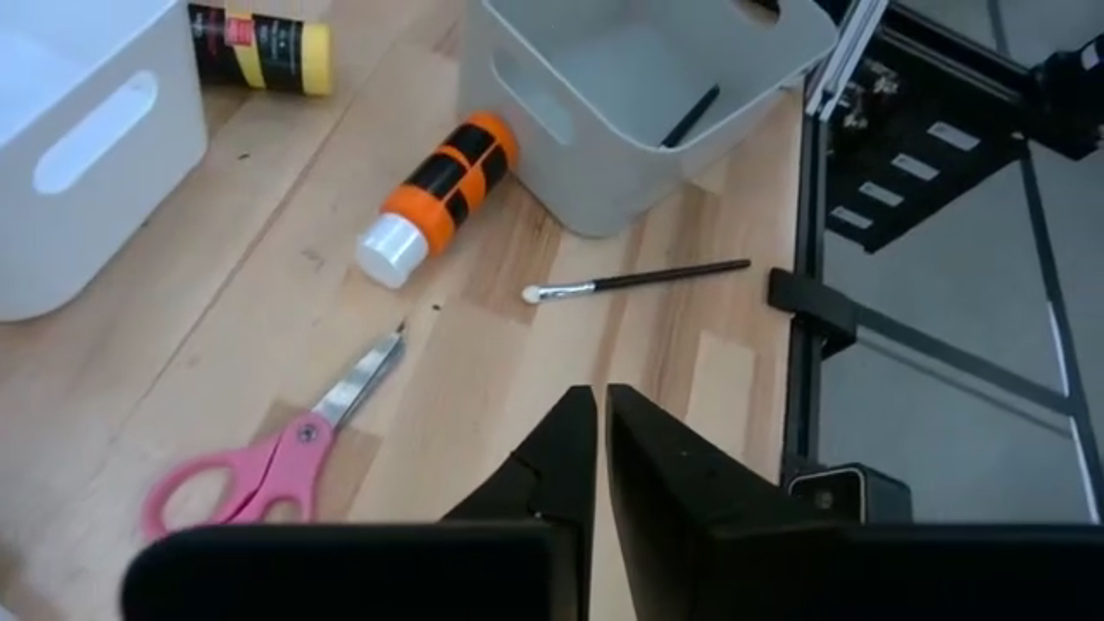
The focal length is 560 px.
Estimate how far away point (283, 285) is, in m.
0.248
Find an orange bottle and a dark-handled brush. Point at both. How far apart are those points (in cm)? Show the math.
Orange bottle: at (439, 197), depth ~ 25.3 cm
Dark-handled brush: at (539, 294), depth ~ 28.0 cm
Gap across the image ~ 6.2 cm
Depth gap = 28.0 - 25.3 = 2.7 cm
Distance = sqrt(gap across the image**2 + depth gap**2) = sqrt(6.2**2 + 2.7**2) = 6.8 cm
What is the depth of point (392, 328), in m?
0.254
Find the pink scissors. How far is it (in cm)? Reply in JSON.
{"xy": [273, 466], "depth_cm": 20.9}
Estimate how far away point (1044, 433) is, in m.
1.547
